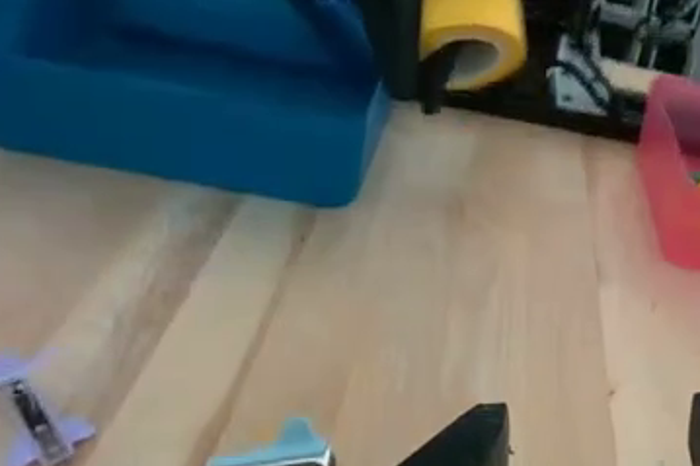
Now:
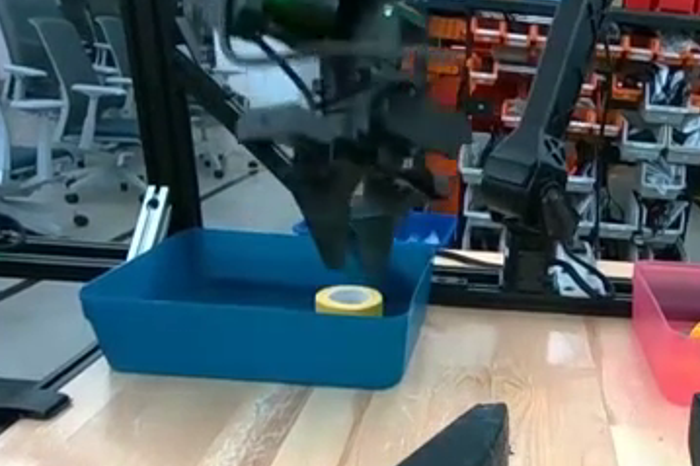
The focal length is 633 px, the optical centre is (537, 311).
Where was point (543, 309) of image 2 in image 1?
[533, 119]
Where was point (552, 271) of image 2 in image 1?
[551, 73]
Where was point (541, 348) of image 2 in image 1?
[526, 171]
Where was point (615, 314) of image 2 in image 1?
[618, 136]
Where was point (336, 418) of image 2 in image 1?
[270, 241]
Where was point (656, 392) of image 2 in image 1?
[654, 246]
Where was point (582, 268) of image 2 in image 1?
[586, 72]
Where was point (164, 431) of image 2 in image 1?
[46, 239]
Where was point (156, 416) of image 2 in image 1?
[37, 216]
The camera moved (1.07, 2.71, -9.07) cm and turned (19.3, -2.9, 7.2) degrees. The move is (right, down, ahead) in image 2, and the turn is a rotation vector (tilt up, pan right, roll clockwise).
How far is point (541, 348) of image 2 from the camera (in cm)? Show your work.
In image 1: (526, 171)
Lens distortion: small
Without the rotation = (526, 171) rotated by (-19.3, 2.9, -7.2) degrees = (554, 387)
Disparity in y = 387 - 348 = 39 px
Pixels from centre = 387 - 311 = 76 px
Depth = (focal length * move down - pixels from centre * move ahead) / disparity = (633 * 2.71 - 76 * (-9.07)) / 39 = (1715.43 - (-689.32)) / 39 = 2404.75 / 39 = 61.7 cm
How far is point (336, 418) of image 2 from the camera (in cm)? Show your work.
In image 1: (270, 241)
Lens distortion: small
Without the rotation = (270, 241) rotated by (-19.3, 2.9, -7.2) degrees = (307, 489)
Disparity in y = 489 - 418 = 71 px
Pixels from centre = 489 - 311 = 178 px
Depth = (focal length * move down - pixels from centre * move ahead) / disparity = (633 * 2.71 - 178 * (-9.07)) / 71 = (1715.43 - (-1614.46)) / 71 = 3329.89 / 71 = 46.9 cm
